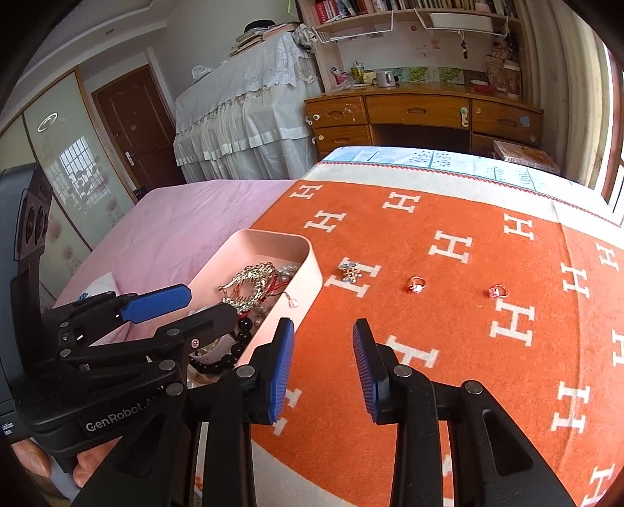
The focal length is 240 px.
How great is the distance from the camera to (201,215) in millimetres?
793

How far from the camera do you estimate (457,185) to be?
1.068 feet

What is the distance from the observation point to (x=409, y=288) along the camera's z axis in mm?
221

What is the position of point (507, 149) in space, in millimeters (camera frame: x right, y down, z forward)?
(656, -422, 582)

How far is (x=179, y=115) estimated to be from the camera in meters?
1.635

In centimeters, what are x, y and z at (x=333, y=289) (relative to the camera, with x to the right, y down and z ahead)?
(1.1, 2.2, 25.0)

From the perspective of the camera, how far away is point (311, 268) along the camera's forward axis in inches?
9.14

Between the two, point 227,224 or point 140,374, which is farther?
point 227,224

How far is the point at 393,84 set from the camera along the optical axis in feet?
3.012

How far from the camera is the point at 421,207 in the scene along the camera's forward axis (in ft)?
1.001

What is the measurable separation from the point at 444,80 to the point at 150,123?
329.1cm

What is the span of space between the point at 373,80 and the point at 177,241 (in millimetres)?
1381

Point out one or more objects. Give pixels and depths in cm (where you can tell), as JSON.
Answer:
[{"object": "red-stone ring", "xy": [416, 285]}, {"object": "pink-stone ring", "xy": [497, 291]}, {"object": "gold-and-silver brooch", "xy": [350, 272], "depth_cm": 25.5}, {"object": "pink tray", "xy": [312, 269], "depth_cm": 23.2}]

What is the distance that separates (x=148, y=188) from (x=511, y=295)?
3.510 metres

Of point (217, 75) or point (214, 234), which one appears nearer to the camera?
point (214, 234)

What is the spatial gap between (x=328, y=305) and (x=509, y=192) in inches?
13.25

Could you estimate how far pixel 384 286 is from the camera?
236 mm

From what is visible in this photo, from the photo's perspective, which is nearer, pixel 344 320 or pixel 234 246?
pixel 344 320
